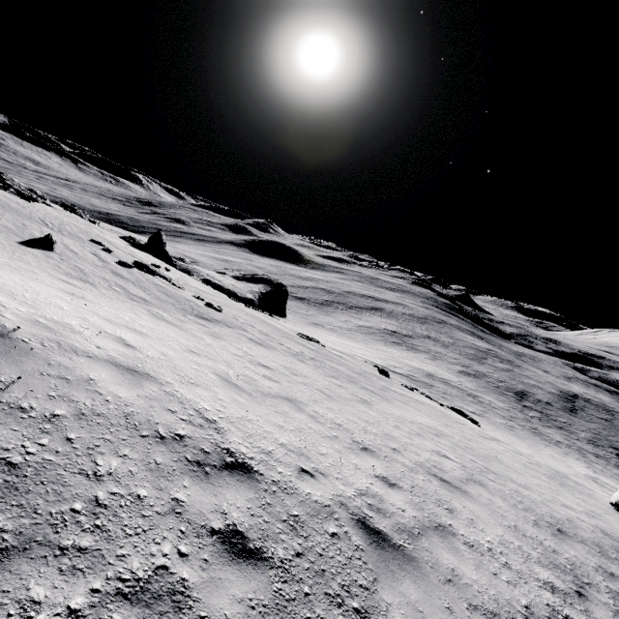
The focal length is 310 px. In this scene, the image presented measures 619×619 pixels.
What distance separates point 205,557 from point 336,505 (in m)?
2.35

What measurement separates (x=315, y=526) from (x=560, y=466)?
76.3 feet

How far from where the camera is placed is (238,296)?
4038cm

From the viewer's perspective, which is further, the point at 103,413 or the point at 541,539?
the point at 541,539

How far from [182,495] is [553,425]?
47542 millimetres

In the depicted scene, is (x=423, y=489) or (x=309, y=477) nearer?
(x=309, y=477)

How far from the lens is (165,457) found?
3598mm

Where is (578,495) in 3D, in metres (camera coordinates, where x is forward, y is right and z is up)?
(12.27, 10.67, -7.38)

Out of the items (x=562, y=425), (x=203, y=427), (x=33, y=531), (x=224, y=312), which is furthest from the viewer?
(x=562, y=425)

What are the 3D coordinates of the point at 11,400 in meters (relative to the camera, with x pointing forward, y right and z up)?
(3.10, -2.99, -0.92)

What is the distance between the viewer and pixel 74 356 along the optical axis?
13.9 ft

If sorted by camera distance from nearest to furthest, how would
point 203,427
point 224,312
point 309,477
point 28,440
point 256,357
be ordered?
point 28,440 → point 203,427 → point 309,477 → point 256,357 → point 224,312

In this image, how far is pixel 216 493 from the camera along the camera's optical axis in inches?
141

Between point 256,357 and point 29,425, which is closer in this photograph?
point 29,425

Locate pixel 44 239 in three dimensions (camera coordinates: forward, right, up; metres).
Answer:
(9.91, -8.47, 2.24)

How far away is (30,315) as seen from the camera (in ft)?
15.0

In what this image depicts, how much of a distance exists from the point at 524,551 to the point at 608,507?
10.5m

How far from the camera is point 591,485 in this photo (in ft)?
59.2

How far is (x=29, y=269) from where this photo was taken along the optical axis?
7.65 metres

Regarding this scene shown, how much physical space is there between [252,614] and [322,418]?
5411 mm

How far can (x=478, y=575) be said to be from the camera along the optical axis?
16.3 feet

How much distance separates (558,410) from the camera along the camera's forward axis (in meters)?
43.8

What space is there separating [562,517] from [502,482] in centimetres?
163
